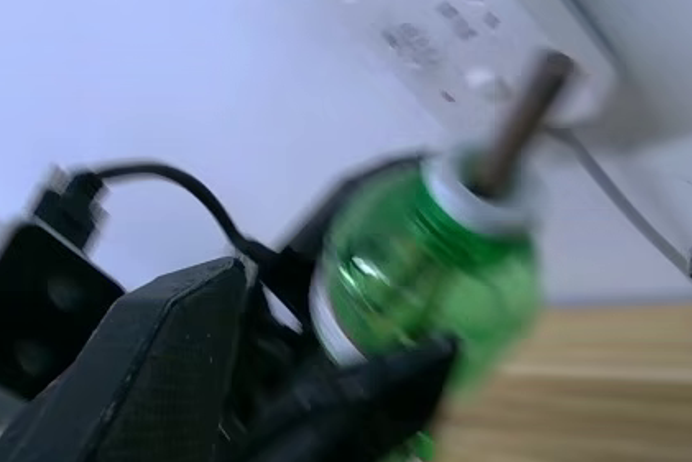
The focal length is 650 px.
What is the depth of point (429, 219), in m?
0.12
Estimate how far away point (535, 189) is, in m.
0.13
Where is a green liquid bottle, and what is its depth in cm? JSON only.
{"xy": [424, 257], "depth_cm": 12.4}
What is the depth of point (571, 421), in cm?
39.6
